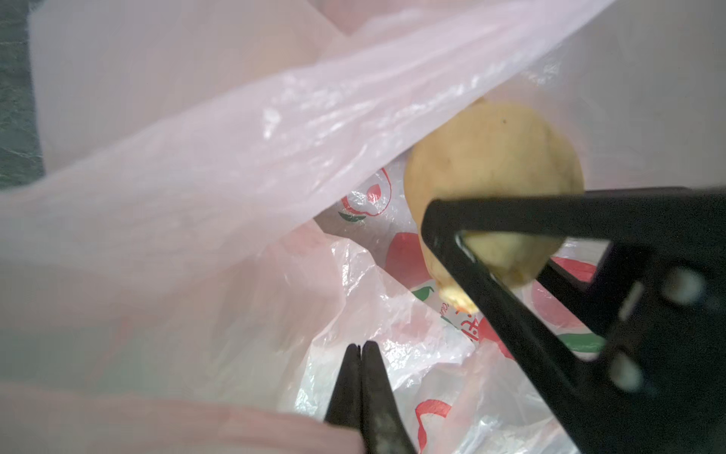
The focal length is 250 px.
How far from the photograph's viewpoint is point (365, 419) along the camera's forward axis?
2.49 inches

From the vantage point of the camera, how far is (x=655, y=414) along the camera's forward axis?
5.8cm

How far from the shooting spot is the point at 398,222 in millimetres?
242

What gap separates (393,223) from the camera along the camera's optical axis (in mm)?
239

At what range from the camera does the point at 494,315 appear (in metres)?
0.086

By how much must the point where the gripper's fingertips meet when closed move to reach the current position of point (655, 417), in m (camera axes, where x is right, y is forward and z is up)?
(0.068, -0.036, 0.008)

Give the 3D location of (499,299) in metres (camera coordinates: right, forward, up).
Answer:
(0.046, 0.085, -0.026)

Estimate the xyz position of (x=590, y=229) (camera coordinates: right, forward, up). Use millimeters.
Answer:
(61, 67, -3)

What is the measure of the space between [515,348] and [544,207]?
0.043 meters

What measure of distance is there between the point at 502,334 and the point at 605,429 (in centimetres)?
2.9

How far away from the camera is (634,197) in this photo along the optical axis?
2.40 inches

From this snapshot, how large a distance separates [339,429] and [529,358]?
2.36 inches

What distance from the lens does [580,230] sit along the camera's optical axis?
6.9 cm

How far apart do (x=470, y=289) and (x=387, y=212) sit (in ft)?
0.487

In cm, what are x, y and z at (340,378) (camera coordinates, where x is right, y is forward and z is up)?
(-0.6, 7.5, -4.5)

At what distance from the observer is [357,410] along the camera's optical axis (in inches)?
2.60

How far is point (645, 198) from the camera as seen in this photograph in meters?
0.059
